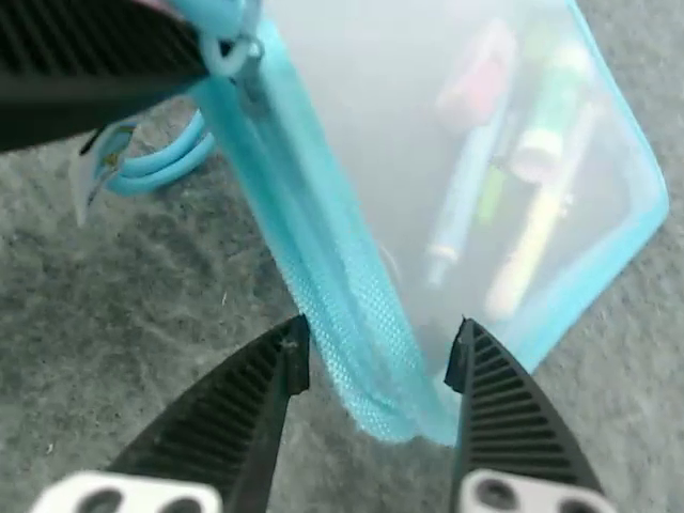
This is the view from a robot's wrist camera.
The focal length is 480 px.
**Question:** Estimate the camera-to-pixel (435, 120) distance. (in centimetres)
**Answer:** 19.4 centimetres, roughly.

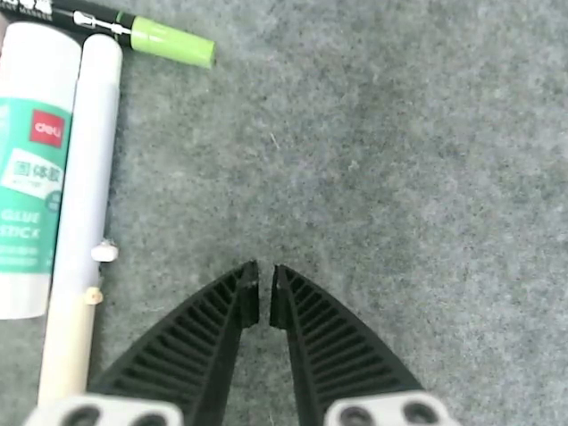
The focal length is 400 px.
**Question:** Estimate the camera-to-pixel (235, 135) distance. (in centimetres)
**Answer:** 16.8 centimetres, roughly.

